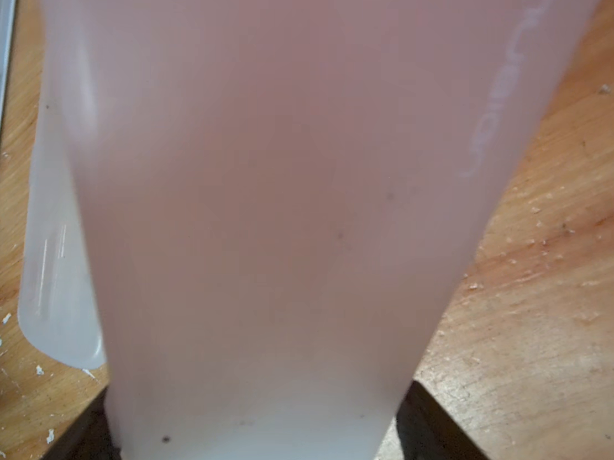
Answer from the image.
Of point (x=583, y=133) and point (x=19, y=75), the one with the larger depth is point (x=19, y=75).
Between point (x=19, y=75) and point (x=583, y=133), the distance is 322 mm.
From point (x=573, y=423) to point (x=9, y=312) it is 341 mm.
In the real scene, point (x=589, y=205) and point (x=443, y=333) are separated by 82 mm, point to point.
